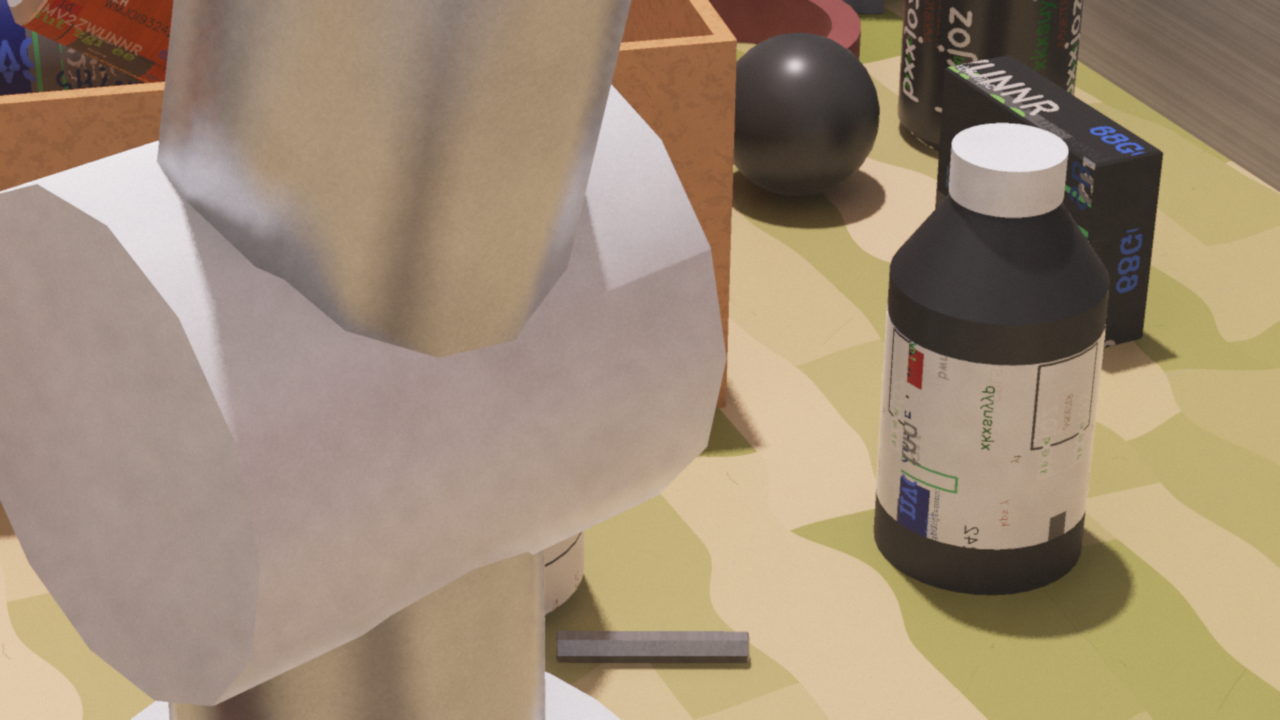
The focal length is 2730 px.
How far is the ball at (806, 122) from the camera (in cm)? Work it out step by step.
True size ≈ 5.5 cm
Endpoints: (804, 195), (809, 34)
Size in pixels = √((809 − 804)² + (195 − 34)²) = 161 px
Depth = focal length × true size / size in pixels = 2730 × 5.5 / 161 = 93.3 cm
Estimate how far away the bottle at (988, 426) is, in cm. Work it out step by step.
True size ≈ 12.8 cm
Endpoints: (976, 594), (1010, 124)
Size in pixels = √((1010 − 976)² + (594 − 124)²) = 471 px
Depth = focal length × true size / size in pixels = 2730 × 12.8 / 471 = 74.2 cm
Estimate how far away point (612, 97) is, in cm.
54.5
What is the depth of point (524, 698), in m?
0.57
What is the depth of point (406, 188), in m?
0.47
